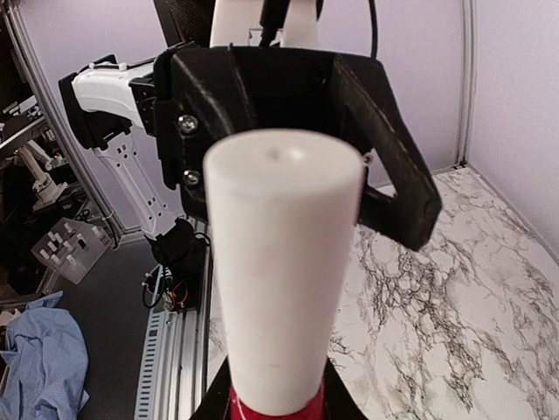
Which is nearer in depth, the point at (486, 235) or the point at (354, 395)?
point at (354, 395)
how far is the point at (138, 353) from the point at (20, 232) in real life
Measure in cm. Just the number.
315.7
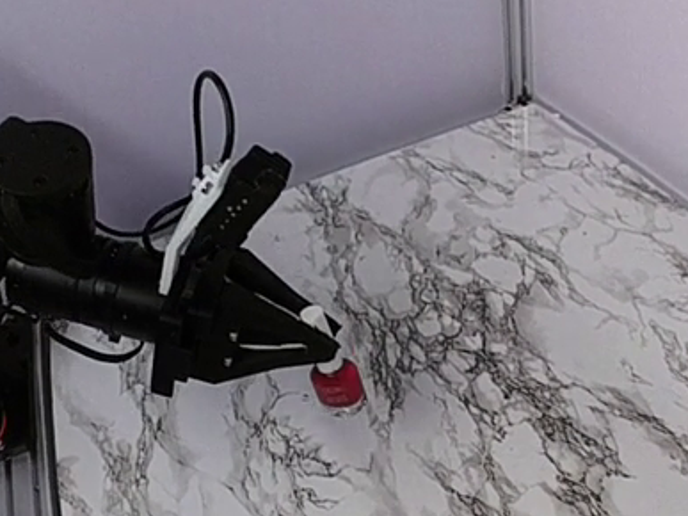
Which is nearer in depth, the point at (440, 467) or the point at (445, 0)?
point at (440, 467)
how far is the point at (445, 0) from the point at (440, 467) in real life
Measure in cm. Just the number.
61.1
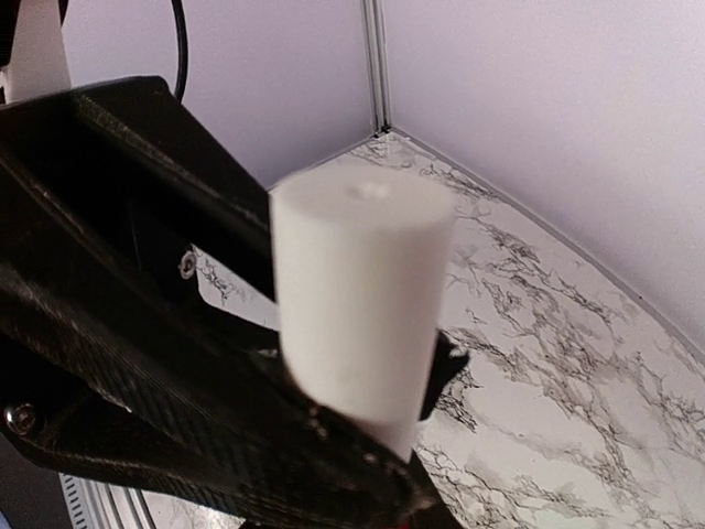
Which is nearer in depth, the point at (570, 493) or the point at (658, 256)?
point at (570, 493)
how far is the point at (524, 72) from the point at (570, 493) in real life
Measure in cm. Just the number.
57.3
